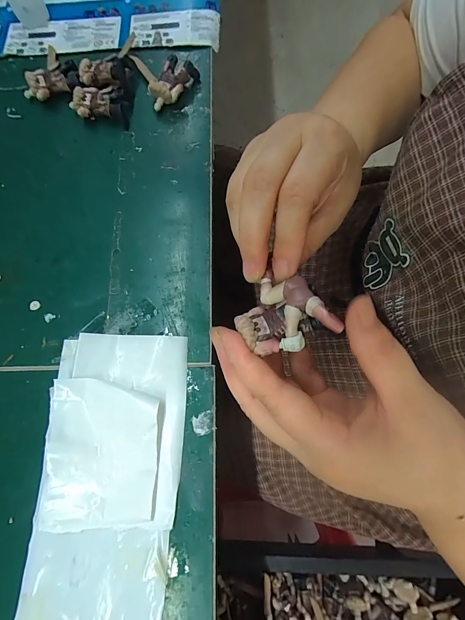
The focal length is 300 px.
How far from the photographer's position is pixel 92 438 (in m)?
0.226

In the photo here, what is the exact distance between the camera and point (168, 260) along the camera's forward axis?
274 mm

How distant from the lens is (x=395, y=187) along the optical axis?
23.4 centimetres

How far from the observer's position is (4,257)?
0.280 m

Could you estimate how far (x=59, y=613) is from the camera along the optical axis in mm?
201

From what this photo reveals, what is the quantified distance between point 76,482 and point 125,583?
2.92 inches

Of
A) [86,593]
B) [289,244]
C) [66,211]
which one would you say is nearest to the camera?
[289,244]

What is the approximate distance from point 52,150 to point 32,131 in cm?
3.4

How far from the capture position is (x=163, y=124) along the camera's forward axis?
31.5 centimetres

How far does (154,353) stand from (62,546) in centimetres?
14.4

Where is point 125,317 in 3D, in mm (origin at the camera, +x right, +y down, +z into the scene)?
(-92, 7, 259)

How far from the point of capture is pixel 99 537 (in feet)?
0.697

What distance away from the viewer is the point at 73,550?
0.691 feet

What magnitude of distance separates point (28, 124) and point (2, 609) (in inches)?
16.46

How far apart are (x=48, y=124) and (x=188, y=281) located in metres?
0.235

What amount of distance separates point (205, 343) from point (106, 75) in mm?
297

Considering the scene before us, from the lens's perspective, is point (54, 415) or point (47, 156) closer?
point (54, 415)

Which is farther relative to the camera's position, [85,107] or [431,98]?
[85,107]

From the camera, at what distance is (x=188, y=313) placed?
0.851 feet

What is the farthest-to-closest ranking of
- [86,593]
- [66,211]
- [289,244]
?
[66,211] → [86,593] → [289,244]

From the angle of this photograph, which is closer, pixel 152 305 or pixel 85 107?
pixel 152 305

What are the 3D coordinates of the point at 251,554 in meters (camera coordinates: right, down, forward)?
(0.024, 0.310, 0.383)

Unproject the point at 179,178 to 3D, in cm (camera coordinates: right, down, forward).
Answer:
(-5.1, -12.8, 29.6)
